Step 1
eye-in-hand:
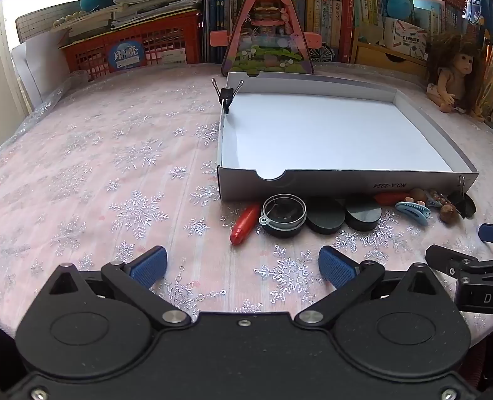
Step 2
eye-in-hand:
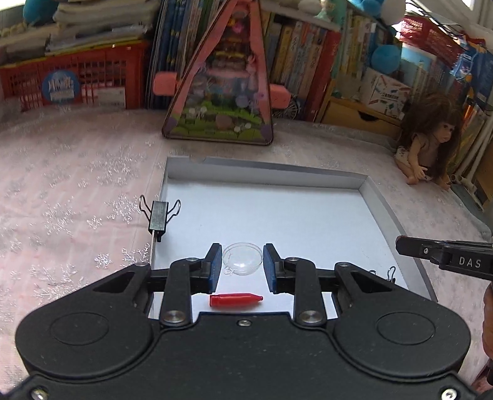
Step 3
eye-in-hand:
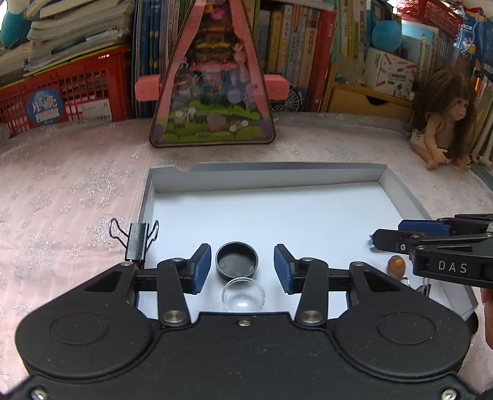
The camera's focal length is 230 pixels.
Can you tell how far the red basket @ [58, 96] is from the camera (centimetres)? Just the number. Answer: 29.2
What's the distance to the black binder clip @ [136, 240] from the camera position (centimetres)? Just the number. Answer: 15.6
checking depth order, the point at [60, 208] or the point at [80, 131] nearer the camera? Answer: point at [60, 208]
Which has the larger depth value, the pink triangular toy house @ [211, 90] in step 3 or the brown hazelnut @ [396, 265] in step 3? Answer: pink triangular toy house
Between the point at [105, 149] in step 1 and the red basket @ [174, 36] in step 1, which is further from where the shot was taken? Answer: red basket @ [174, 36] in step 1
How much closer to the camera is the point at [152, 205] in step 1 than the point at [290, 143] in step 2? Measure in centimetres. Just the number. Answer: 23.4
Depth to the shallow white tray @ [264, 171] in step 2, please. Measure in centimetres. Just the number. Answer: 30.0
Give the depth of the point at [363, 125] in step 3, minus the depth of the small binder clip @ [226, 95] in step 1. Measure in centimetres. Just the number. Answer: 17.7
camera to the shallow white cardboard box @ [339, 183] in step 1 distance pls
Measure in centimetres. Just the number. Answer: 17.9
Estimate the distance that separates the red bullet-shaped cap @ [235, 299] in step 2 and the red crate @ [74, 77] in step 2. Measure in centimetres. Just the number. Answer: 47.7
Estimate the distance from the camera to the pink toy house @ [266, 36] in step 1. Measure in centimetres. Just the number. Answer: 37.1
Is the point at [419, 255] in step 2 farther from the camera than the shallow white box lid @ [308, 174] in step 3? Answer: No.
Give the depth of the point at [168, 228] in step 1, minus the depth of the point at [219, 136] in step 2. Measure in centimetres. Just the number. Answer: -20.1
